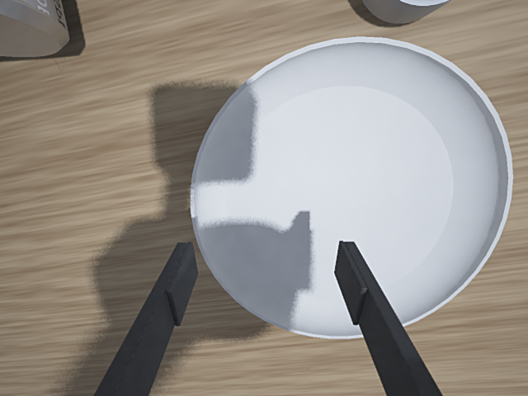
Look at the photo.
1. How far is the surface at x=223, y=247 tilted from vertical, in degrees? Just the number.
56
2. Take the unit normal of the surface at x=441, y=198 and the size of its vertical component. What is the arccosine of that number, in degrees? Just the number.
0
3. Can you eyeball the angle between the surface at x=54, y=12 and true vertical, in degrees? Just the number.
16
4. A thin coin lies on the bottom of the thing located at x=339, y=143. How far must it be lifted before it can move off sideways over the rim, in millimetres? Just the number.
14
